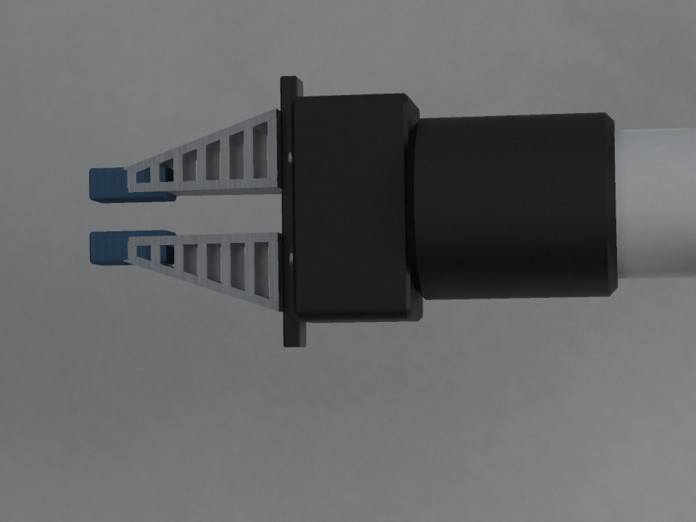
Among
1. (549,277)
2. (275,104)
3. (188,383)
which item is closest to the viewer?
(549,277)

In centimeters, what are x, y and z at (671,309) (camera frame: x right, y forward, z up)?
(14.4, 86.1, -2.2)

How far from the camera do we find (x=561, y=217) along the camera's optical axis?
628 mm

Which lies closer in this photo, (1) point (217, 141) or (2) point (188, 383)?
(1) point (217, 141)

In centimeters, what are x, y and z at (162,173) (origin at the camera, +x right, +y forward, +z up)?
(-6.5, 67.1, 3.0)

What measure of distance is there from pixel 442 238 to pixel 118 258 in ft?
0.383

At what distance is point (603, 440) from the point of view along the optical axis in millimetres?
829

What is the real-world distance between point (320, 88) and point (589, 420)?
21.2cm

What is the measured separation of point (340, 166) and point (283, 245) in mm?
37

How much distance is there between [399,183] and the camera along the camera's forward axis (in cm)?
64.7

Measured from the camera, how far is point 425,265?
0.641 meters

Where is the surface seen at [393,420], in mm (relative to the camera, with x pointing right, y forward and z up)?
(20, 835, -69)

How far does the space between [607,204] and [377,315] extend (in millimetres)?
85

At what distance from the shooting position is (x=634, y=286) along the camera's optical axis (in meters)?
0.867

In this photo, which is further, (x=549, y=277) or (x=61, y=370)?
(x=61, y=370)

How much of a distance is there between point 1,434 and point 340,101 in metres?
0.267

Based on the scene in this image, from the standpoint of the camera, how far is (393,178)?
2.123 feet

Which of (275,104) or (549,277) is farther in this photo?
(275,104)

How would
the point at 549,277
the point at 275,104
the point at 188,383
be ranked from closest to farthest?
1. the point at 549,277
2. the point at 188,383
3. the point at 275,104

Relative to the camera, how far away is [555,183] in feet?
2.064

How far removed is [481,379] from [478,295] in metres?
0.195

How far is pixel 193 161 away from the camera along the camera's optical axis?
68.6 centimetres

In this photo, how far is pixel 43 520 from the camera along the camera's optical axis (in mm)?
814
